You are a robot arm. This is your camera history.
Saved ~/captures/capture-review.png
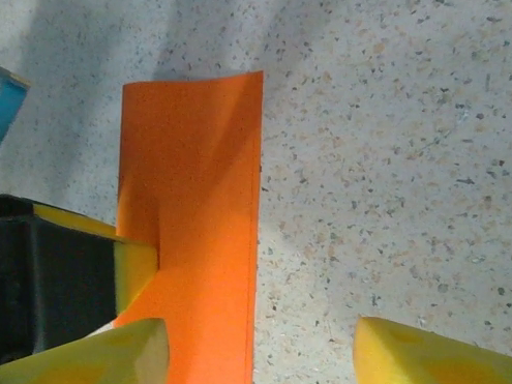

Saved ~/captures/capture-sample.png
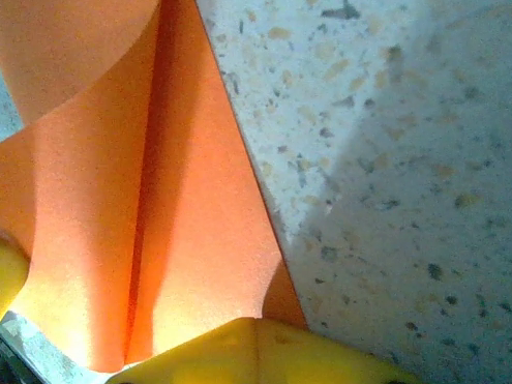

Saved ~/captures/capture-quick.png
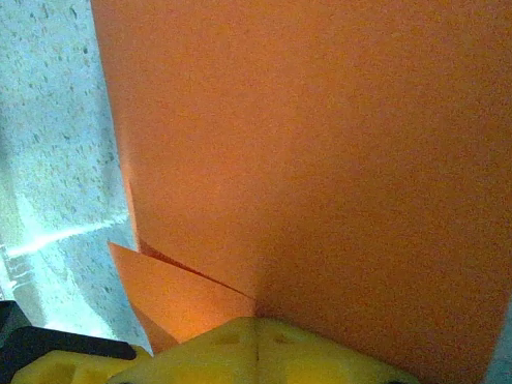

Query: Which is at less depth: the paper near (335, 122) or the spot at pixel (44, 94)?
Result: The paper near (335, 122).
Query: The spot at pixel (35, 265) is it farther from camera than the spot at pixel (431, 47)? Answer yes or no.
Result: Yes.
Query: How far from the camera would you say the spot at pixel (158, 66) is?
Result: 3.6 inches.
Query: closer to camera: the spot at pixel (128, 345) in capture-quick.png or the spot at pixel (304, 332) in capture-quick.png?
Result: The spot at pixel (304, 332) in capture-quick.png.
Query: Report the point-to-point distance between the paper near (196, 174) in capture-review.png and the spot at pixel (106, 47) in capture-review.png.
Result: 5.3 inches.
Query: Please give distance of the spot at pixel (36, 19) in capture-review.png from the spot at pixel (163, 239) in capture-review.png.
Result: 10.2 inches.
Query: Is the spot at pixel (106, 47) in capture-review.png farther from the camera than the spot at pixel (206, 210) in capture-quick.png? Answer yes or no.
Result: Yes.
